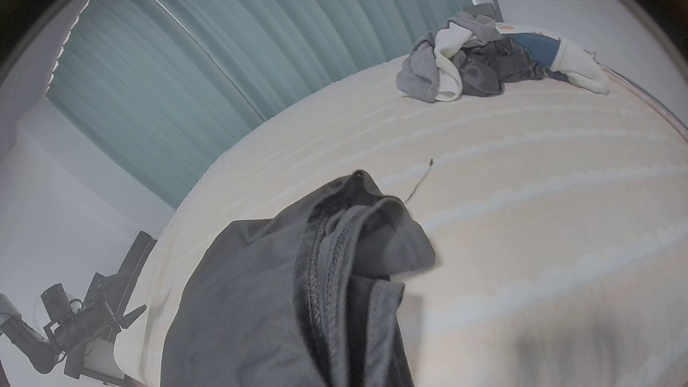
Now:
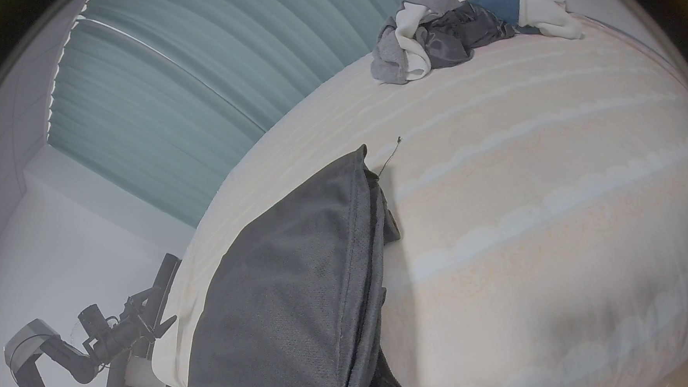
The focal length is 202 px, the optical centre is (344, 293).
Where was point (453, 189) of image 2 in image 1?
[491, 233]
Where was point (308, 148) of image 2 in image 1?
[319, 147]
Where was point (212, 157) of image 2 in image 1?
[205, 137]
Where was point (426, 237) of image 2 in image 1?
[464, 279]
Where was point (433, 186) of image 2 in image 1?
[470, 224]
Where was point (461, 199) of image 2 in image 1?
[499, 246]
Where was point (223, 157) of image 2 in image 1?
[216, 139]
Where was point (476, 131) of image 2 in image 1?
[512, 174]
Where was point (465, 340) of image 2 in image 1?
out of view
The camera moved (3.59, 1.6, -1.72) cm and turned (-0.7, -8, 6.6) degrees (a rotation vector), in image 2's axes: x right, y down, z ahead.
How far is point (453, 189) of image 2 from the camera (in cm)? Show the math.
Match in image 1: (491, 233)
Lens distortion: too large to triangulate
Depth by eye ≈ 11.8 cm
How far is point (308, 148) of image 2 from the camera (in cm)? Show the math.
Match in image 1: (319, 147)
Lens distortion: too large to triangulate
Depth by eye ≈ 32.3 cm
